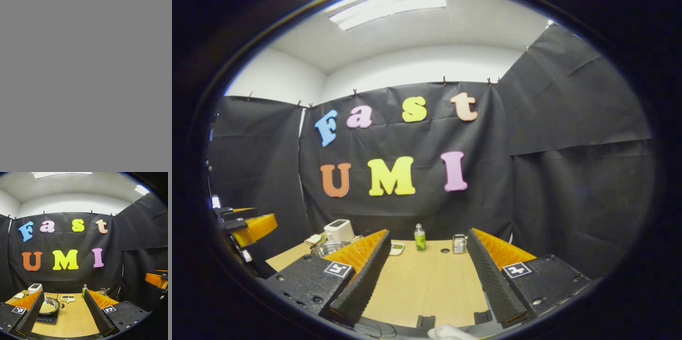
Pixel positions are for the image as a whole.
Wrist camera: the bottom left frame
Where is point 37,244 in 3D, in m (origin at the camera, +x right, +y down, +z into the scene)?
(-0.602, -0.182, 0.879)

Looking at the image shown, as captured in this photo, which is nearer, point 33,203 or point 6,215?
point 6,215

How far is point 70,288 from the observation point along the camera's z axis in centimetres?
96.3

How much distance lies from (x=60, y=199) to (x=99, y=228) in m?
0.864

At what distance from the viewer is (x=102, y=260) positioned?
1039 millimetres

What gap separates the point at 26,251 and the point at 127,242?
4.586 ft

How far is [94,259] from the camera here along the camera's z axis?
1.036 metres

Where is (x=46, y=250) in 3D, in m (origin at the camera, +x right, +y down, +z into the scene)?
(-0.473, -0.077, 0.905)

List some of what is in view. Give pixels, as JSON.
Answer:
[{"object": "green bottle", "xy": [83, 289]}, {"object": "small wire holder", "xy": [102, 291]}, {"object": "pot", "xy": [49, 306]}, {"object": "bench", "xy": [76, 320]}, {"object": "white toaster", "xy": [35, 288]}, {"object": "induction cooktop", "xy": [47, 319]}]

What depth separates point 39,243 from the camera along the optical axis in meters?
0.887

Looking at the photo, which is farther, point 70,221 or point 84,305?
point 70,221

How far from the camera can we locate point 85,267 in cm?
101.1

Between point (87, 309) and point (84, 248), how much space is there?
0.787 meters

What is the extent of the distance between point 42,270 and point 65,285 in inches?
14.58

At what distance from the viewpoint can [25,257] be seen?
833 mm

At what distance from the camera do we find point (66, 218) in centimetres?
96.1

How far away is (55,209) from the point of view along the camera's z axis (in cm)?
95.8

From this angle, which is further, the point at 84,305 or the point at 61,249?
the point at 61,249
